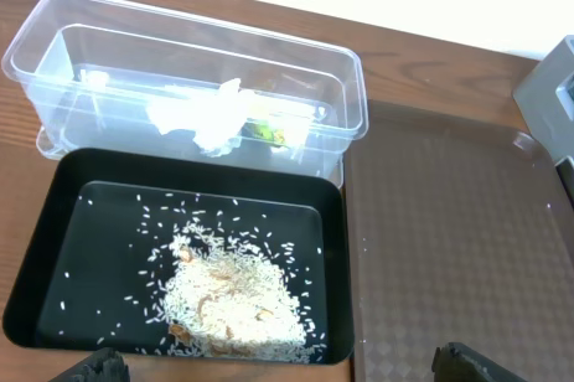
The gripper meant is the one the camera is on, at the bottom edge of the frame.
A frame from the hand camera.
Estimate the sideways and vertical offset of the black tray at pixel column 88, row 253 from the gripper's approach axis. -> left: 0.172 m, down: 0.114 m
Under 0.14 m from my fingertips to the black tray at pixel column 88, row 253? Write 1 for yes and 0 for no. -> 0
